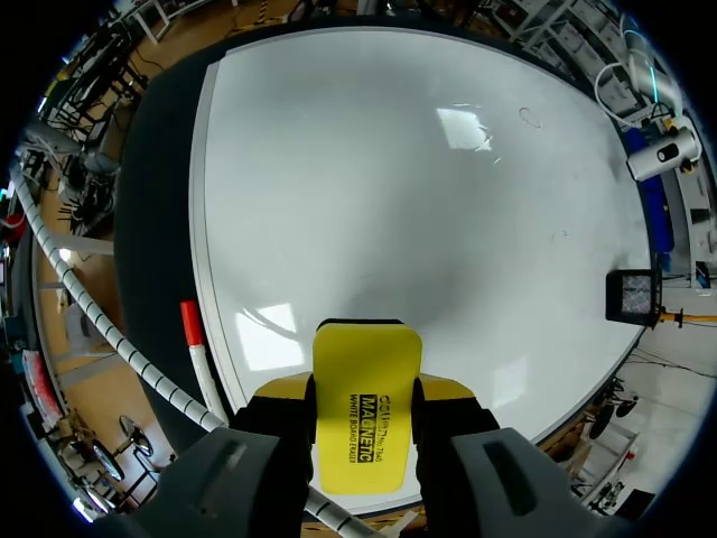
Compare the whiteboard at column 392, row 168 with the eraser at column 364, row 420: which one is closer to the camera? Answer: The eraser is closest.
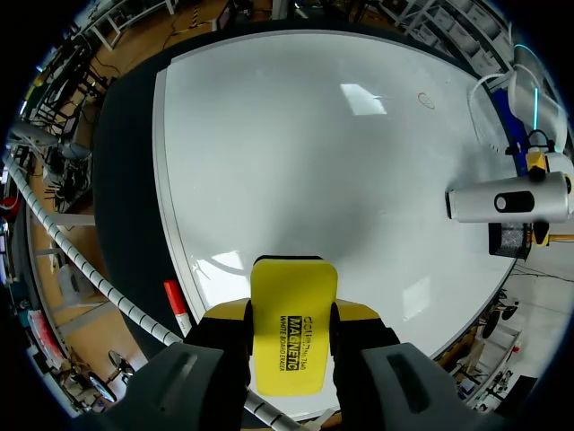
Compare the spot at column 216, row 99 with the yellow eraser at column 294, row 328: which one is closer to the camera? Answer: The yellow eraser at column 294, row 328 is closest.
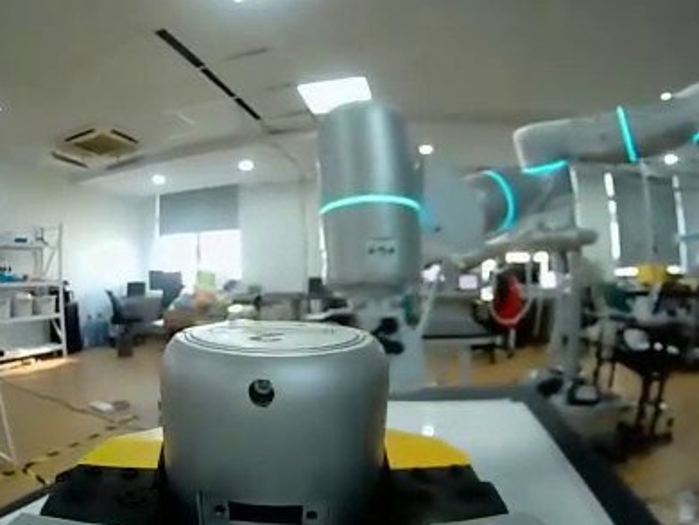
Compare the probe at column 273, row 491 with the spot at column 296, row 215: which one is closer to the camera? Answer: The probe at column 273, row 491 is closest.
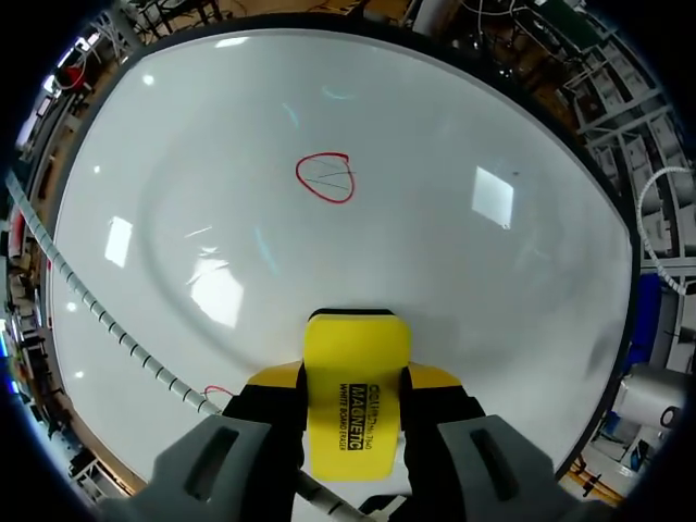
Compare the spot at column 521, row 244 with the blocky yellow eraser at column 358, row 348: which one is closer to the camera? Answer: The blocky yellow eraser at column 358, row 348 is closest.
